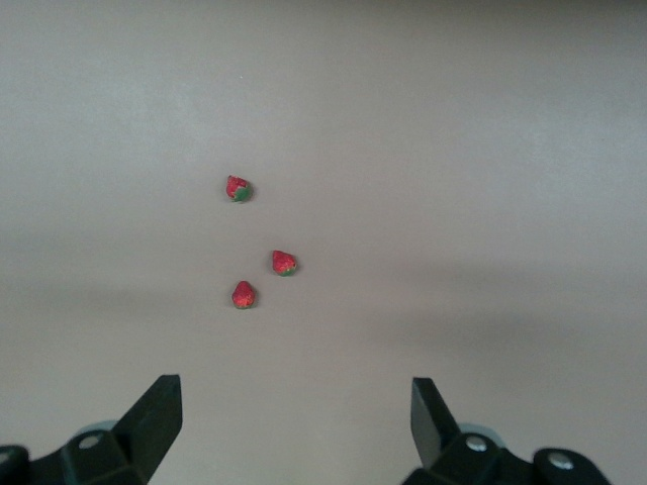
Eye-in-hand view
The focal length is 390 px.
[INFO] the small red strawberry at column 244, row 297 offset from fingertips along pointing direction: 381 mm
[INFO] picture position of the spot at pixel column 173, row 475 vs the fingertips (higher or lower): lower
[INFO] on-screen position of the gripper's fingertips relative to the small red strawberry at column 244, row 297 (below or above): below
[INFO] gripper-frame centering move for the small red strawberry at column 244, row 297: left 100 mm / down 59 mm
